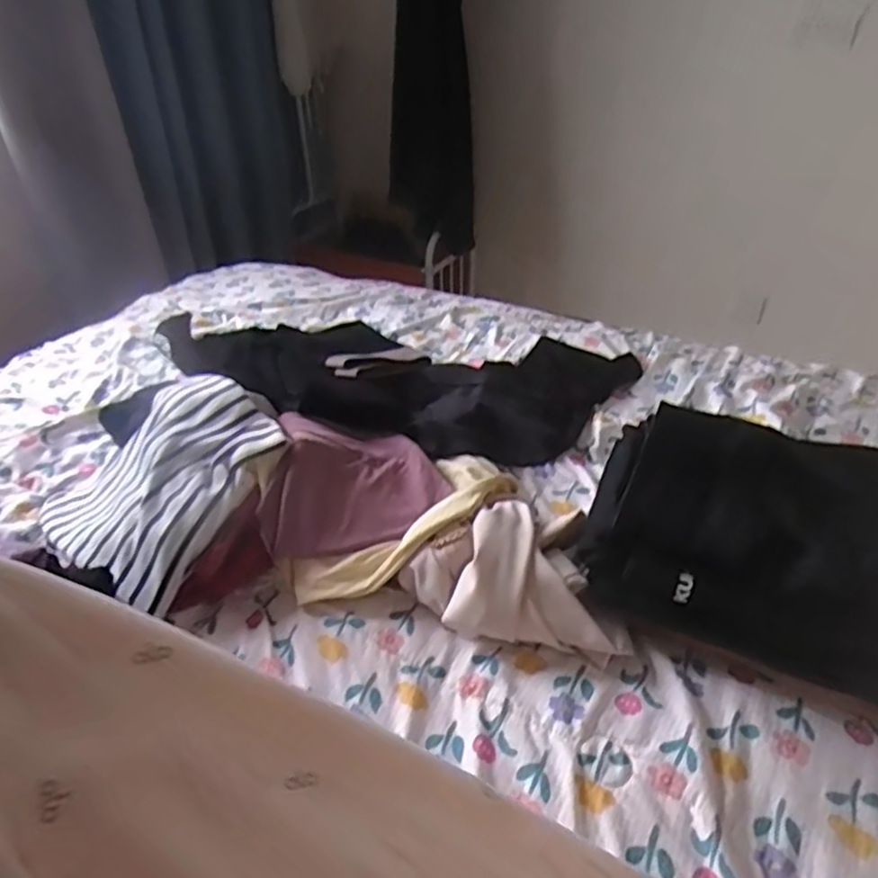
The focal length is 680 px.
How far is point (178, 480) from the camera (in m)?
0.743
